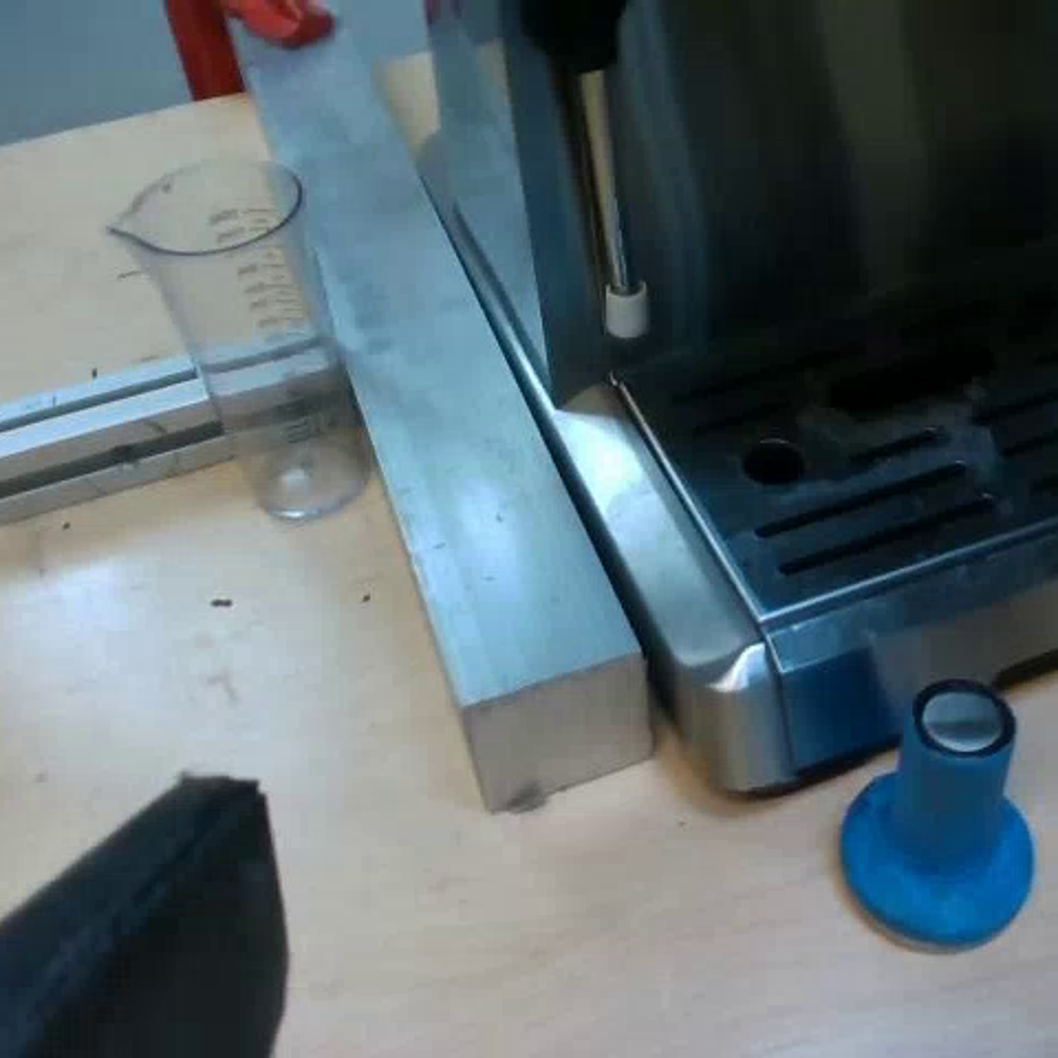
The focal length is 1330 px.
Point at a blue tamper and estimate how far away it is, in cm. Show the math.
Pixel: (940, 827)
Endpoints: (841, 832), (1018, 805)
Apparent size = √((1018 - 841)² + (832 - 805)²) = 179 px
Real size ≈ 4.8 cm
Distance from the camera = focal length · real size / apparent size = 1330 · 4.8 / 179 = 35.7 cm
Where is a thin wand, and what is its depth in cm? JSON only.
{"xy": [607, 177], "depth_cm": 37.0}
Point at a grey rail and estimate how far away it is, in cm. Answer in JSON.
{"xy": [54, 433], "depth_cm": 46.9}
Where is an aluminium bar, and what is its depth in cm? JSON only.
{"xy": [450, 486], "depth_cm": 40.6}
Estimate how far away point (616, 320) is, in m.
0.402
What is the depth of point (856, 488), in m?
0.385
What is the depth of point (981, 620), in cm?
36.2
